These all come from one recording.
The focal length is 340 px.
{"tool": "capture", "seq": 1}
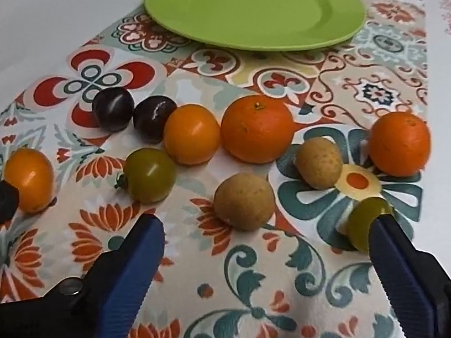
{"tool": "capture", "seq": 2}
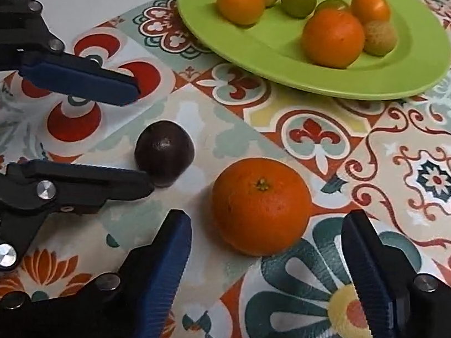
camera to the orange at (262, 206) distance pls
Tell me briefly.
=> 11.9 centimeters.
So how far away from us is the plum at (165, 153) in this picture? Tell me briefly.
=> I'd say 14.2 centimeters.
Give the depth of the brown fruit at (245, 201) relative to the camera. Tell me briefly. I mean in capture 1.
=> 15.0 centimeters.
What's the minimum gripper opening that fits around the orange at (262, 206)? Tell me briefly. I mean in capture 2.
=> I'd put it at 3.9 centimeters.
